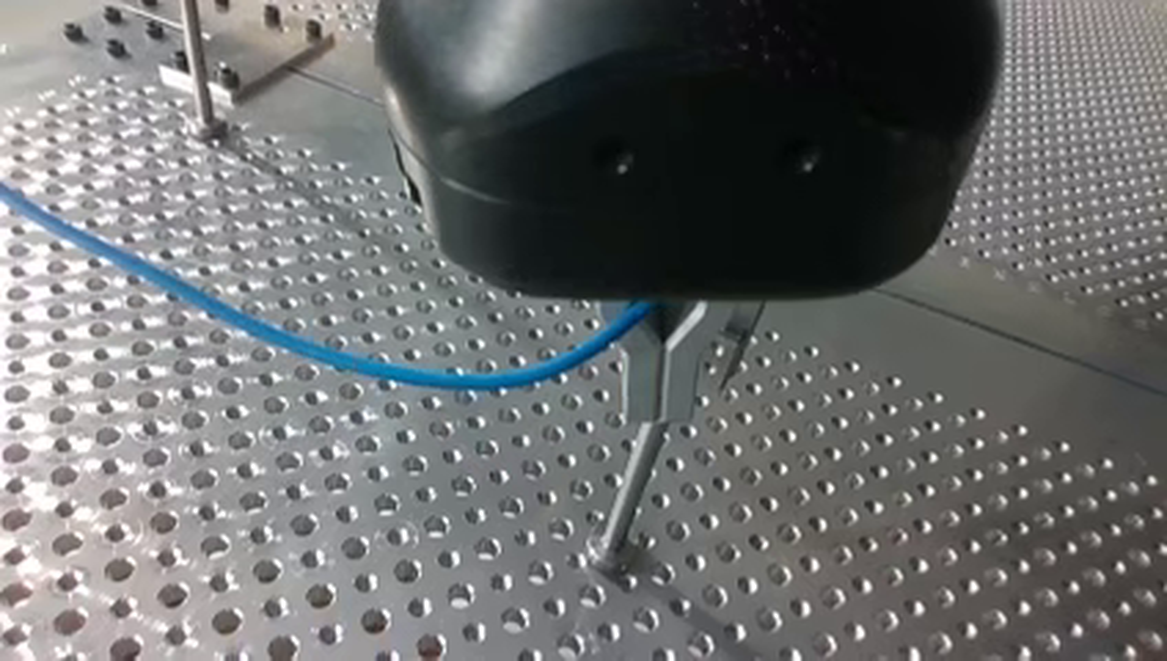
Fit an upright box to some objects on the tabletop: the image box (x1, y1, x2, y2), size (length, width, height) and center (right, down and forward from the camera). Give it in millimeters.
metal rod: [592, 421, 666, 570]; [11, 9, 70]; [14, 58, 277] mm

